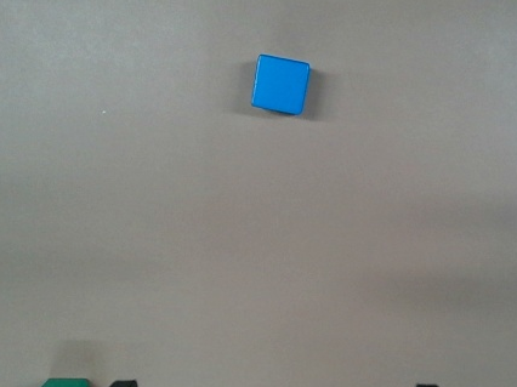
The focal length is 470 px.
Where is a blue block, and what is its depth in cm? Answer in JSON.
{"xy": [280, 83], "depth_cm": 44.6}
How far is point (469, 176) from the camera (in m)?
0.520
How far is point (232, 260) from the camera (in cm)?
54.4
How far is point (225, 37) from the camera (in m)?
0.481
